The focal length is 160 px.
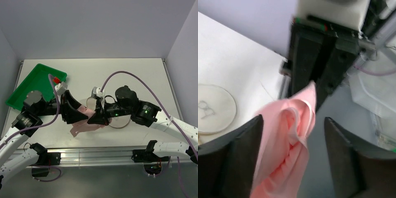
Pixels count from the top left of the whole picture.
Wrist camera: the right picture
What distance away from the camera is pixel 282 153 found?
117 millimetres

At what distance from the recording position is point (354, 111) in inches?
31.66

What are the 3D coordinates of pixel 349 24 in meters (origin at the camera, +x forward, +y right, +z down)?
(0.136, 0.045, -0.063)

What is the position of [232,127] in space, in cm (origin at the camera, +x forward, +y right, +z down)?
(45.7, -18.2, 8.1)

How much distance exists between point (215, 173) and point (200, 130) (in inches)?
15.86

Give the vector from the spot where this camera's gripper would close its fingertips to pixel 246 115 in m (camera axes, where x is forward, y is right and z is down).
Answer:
(0.351, -0.151, 0.033)

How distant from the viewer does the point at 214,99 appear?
0.48m

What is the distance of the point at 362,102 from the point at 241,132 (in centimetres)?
81.2

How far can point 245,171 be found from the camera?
10.3cm

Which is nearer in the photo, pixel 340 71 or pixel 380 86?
pixel 340 71

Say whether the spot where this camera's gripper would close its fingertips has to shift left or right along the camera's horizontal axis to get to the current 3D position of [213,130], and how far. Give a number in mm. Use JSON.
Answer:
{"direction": "left", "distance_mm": 217}

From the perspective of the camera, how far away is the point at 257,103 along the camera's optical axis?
1.791ft

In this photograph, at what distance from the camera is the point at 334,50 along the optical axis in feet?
0.43

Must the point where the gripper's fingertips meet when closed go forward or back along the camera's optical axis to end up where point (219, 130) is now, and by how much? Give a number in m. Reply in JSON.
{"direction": "forward", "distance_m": 0.283}

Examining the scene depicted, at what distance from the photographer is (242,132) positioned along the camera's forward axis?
0.10 meters

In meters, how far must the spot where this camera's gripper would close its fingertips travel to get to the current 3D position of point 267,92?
0.46

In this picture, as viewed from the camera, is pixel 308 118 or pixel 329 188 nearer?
pixel 308 118

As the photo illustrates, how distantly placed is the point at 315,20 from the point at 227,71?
1.618 ft

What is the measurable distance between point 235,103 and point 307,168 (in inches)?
12.00

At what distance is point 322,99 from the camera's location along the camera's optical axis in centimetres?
16.5

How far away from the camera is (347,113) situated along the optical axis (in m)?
0.77

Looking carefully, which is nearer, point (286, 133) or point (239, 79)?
point (286, 133)

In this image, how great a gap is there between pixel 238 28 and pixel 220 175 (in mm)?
794

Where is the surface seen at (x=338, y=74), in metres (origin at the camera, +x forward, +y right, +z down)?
(0.148, 0.038, -0.023)

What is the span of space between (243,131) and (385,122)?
3.171ft

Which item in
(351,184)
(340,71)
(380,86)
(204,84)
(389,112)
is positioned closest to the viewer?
(351,184)

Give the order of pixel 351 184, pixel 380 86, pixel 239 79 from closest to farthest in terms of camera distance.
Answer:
1. pixel 351 184
2. pixel 239 79
3. pixel 380 86
